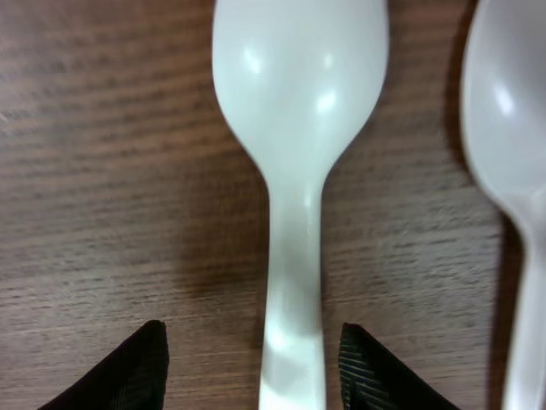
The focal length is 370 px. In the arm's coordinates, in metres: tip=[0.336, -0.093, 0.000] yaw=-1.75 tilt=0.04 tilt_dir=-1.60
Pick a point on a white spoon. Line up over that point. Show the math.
White spoon: pixel (299, 49)
Spot straight below the gripper: (250, 307)
Error right in the image ≈ 0.009 m
Error up in the image ≈ 0.069 m
Image right, in the arm's axes = (cos(yaw), sin(yaw)) = (cos(-1.75), sin(-1.75)) = (-0.178, -0.984)
Image up, in the arm's axes = (-sin(yaw), cos(yaw)) = (0.984, -0.178)
Move = error right · image right + error up · image up = 0.009 · (-0.178, -0.984) + 0.069 · (0.984, -0.178) = (0.066, -0.021) m
Goal = tip + move = (0.336, -0.093) + (0.066, -0.021) = (0.402, -0.114) m
Distance to move = √(0.066² + (-0.021)²) = 0.069 m
Lined up already (within 0.02 m)? 0.069 ≥ 0.02, so no
